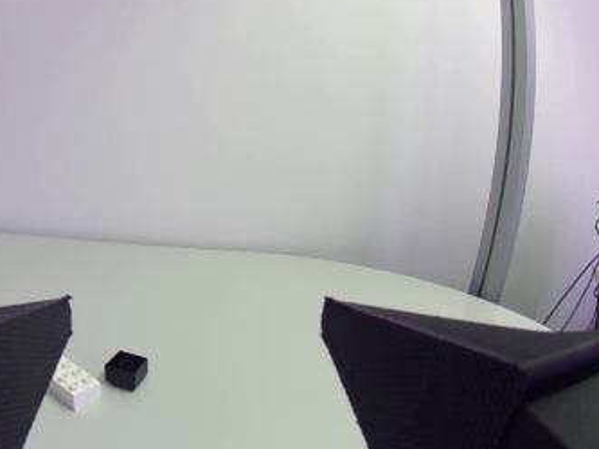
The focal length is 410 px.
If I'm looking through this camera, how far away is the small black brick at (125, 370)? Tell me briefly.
Estimated at 32.9 centimeters.
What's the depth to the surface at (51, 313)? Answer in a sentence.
The depth is 8.5 centimeters.
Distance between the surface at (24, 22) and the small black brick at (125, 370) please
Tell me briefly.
Approximately 69.2 centimeters.
